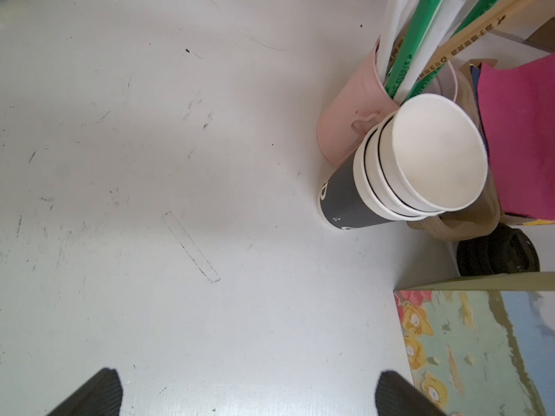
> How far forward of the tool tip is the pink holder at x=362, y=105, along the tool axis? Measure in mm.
227
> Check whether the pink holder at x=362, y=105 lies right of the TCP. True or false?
True
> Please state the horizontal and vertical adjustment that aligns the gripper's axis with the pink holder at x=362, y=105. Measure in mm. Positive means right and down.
[113, -78]
